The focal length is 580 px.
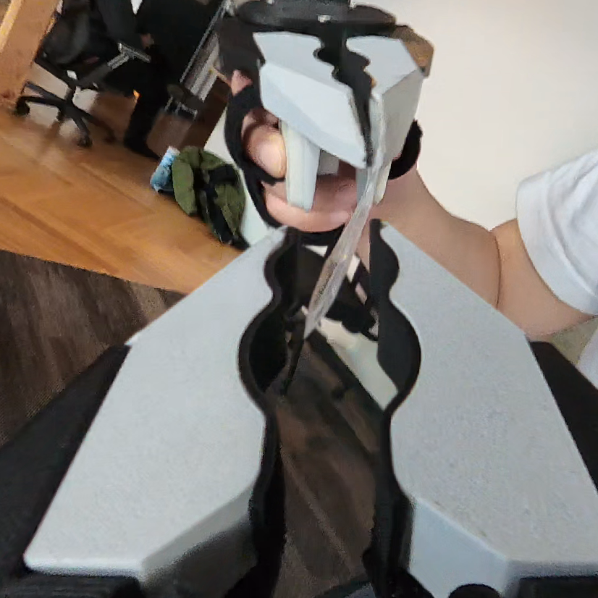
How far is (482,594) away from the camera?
0.06 metres

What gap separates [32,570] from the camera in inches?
2.63

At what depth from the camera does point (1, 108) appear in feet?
11.62

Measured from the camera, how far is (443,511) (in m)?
0.07

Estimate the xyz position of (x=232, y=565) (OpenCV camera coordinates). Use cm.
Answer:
(-0.8, 3.3, 7.4)

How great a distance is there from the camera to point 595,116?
2284mm

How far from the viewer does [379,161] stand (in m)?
0.17

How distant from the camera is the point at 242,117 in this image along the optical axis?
24.3cm

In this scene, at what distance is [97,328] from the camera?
2.17 meters

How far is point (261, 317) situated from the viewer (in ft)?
0.34

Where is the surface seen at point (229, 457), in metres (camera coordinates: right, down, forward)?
(-0.008, 0.020, 0.077)
